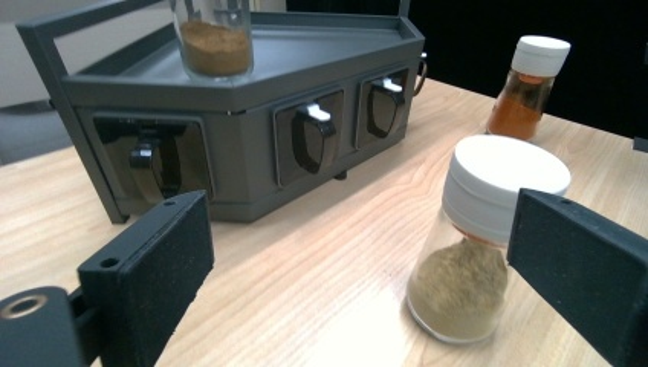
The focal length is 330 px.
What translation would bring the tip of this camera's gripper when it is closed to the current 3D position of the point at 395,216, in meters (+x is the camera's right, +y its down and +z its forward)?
(0.062, 0.025, 0.225)

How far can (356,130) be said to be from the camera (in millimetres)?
371

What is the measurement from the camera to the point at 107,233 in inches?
12.00

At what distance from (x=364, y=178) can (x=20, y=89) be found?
1.504 metres

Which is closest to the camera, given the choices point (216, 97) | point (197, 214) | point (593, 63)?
point (197, 214)

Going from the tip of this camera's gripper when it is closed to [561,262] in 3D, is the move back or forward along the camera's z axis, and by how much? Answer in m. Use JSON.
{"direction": "back", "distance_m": 0.031}

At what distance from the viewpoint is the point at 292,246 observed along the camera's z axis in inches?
11.78

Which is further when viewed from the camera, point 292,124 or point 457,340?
point 292,124

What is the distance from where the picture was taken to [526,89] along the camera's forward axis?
42.6cm

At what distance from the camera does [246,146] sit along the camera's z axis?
27.1 centimetres

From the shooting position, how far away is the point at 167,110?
0.827ft

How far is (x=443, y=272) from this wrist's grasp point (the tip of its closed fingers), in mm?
122

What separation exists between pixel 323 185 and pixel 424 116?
0.264 meters

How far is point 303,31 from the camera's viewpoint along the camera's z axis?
0.459 m

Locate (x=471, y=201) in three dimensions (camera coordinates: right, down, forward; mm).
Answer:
(76, 9, 172)

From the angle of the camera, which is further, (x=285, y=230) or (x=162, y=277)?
(x=285, y=230)

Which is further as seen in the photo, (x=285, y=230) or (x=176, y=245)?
(x=285, y=230)

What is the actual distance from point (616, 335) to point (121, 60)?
0.373 metres

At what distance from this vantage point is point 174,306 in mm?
77

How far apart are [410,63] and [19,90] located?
5.015 ft

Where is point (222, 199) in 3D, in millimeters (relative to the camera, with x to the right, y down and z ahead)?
(-93, 14, 302)

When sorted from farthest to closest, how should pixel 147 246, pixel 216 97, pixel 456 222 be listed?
pixel 216 97, pixel 456 222, pixel 147 246

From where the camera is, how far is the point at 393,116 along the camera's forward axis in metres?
0.382

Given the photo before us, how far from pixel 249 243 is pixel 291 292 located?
6.6 cm

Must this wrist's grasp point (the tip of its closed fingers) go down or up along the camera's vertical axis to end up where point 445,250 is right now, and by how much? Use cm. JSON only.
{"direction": "down", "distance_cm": 3.2}

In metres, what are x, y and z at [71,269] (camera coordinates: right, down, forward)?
(-0.207, 0.070, 0.269)

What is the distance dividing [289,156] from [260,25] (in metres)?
0.256
